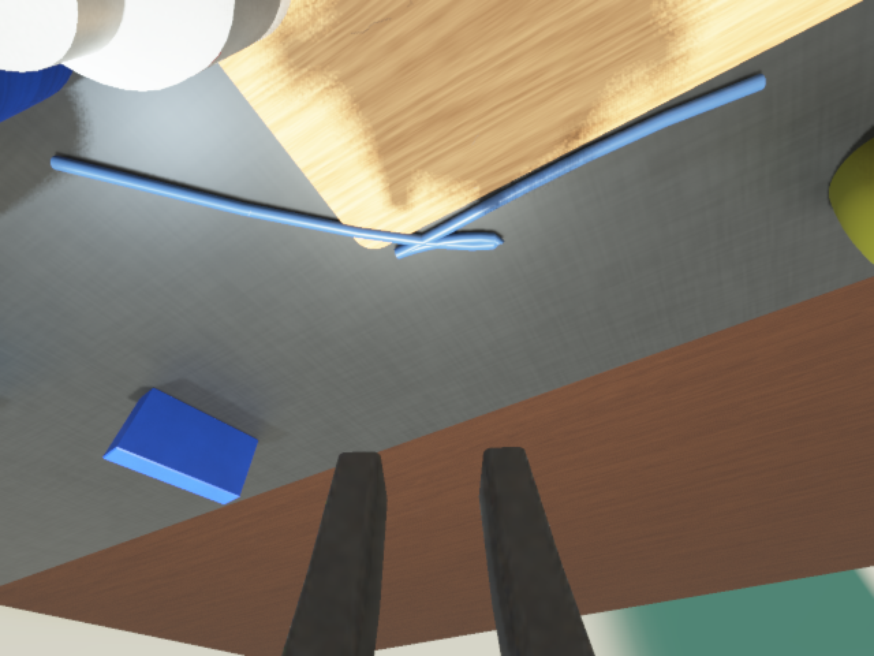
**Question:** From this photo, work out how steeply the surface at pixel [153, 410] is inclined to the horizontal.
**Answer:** 90°

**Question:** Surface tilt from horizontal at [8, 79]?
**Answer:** 88°

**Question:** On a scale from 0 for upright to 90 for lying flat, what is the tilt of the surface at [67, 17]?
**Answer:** 90°

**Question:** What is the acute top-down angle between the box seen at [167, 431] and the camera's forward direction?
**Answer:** 36°

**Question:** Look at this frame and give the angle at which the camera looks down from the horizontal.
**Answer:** 48°

